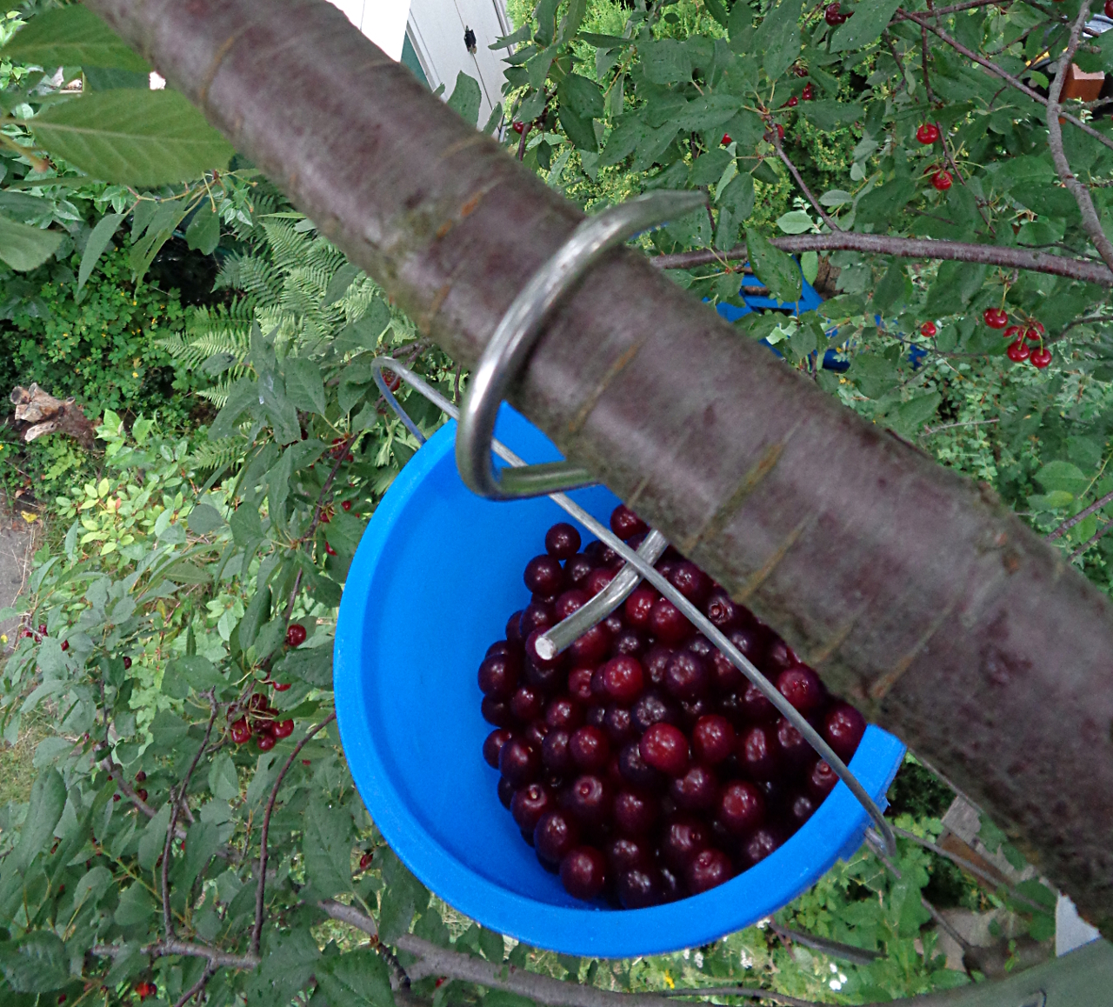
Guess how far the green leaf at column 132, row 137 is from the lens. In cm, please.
35.2 centimeters.
